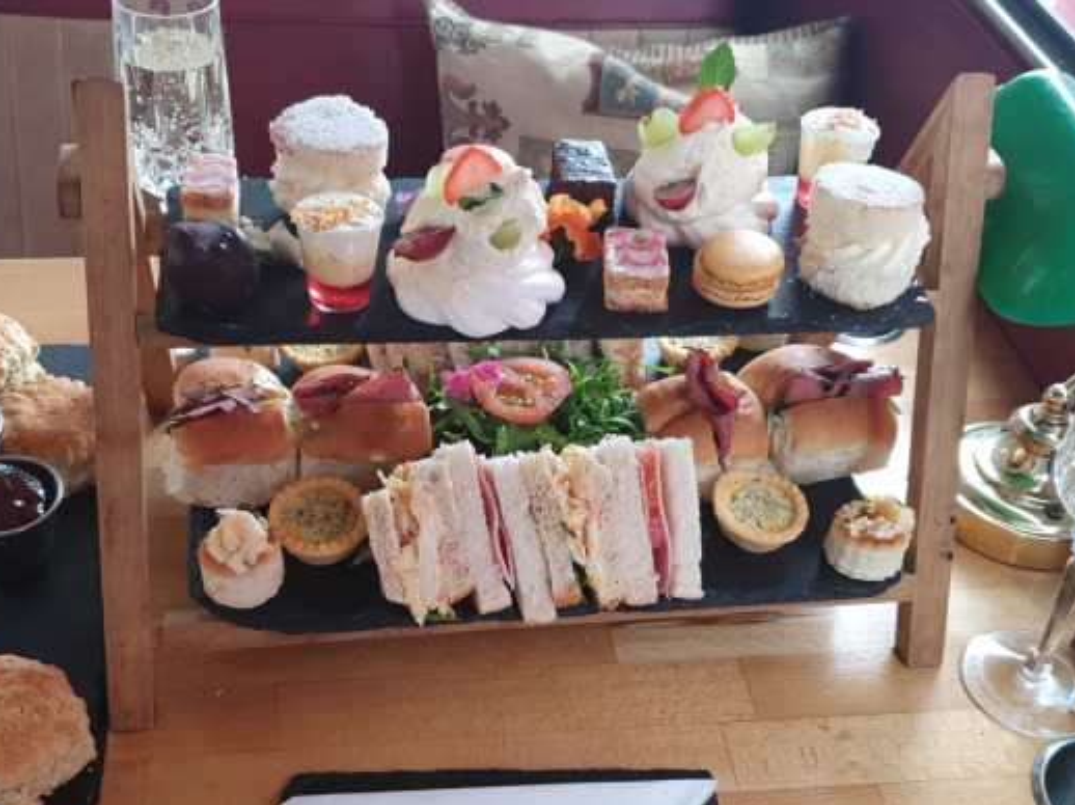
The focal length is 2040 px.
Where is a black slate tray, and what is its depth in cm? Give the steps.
Location: (561, 320)
Endpoints: (162, 295), (928, 301)
Size in the image = sqrt((928 - 162)**2 + (301 - 295)**2) = 766 px
Actual size ~ 34.1 cm
Depth = focal length * actual size / size in the image = 2040 * 34.1 / 766 = 90.8 cm
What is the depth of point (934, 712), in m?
0.985
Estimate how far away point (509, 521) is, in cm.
96.0
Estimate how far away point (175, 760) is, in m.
0.944
